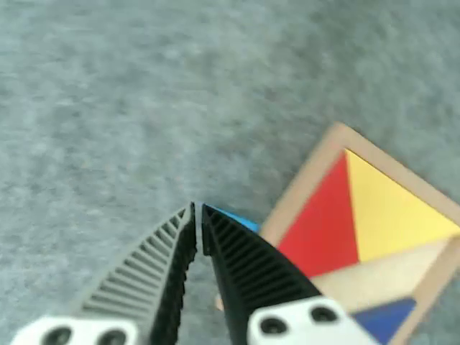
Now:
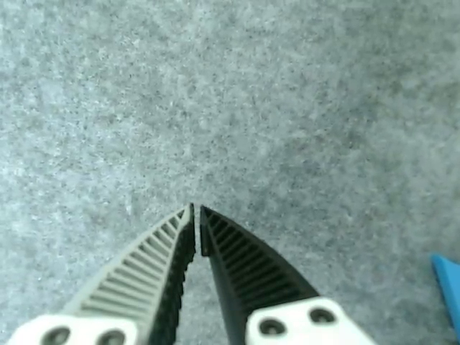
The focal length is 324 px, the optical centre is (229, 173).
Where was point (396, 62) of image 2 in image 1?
[152, 34]
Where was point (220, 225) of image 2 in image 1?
on the gripper
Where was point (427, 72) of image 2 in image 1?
[181, 42]
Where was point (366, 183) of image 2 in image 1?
[138, 144]
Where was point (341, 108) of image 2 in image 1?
[105, 76]
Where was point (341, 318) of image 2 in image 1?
on the gripper
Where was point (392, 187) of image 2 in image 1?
[161, 146]
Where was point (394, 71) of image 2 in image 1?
[151, 42]
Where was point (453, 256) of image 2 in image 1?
[221, 203]
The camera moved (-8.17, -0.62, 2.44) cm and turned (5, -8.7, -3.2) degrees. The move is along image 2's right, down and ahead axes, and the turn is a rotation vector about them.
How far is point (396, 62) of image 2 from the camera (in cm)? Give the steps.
In image 1: (152, 34)
Lens distortion: small
Without the rotation = (152, 34) rotated by (-5, 8.7, 3.2) degrees = (211, 66)
Disparity in x = 211 - 396 = -185 px
Pixels from centre = 211 - 229 = -18 px
Depth = (focal length * move right - pixels from centre * move ahead) / disparity = (324 * (-8.17) - (-18) * 2.44) / (-185) = (-2647.08 - (-43.92)) / (-185) = -2603.16 / (-185) = 14.1 cm
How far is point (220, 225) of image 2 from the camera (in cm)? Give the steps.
In image 1: it moves with the camera, so can't triangulate
Estimated depth ~ 11.7 cm
